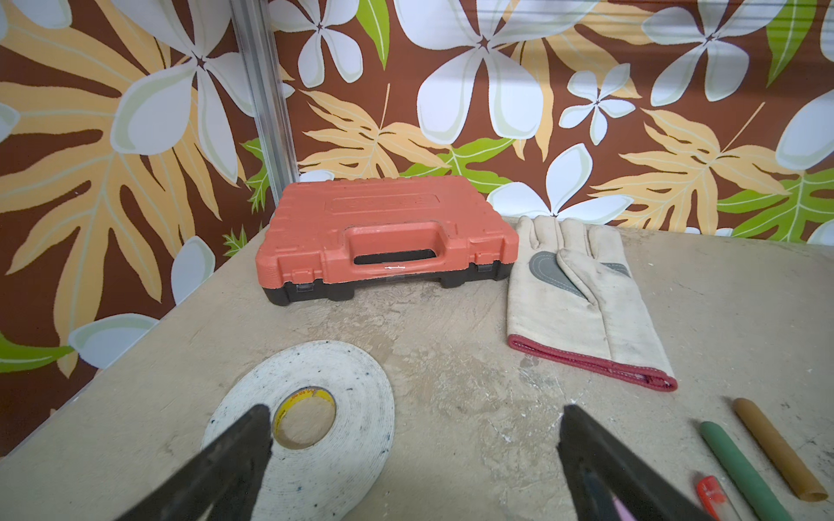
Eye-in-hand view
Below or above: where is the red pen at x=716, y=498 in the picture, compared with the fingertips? Below.
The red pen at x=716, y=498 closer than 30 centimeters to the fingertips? Yes.
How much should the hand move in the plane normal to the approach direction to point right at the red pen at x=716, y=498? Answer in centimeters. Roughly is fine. 18 centimeters right, 11 centimeters down.
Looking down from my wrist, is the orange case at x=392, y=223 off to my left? Yes.
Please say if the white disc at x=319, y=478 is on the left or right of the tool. Left.
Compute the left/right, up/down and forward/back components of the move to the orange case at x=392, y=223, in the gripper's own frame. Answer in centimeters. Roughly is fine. 2 centimeters left, 2 centimeters down, 23 centimeters forward.
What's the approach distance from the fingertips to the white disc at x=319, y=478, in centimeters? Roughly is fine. ~4 centimeters.
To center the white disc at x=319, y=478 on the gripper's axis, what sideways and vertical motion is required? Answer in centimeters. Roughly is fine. 6 centimeters left, 10 centimeters down.
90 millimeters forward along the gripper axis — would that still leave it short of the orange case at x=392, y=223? Yes.
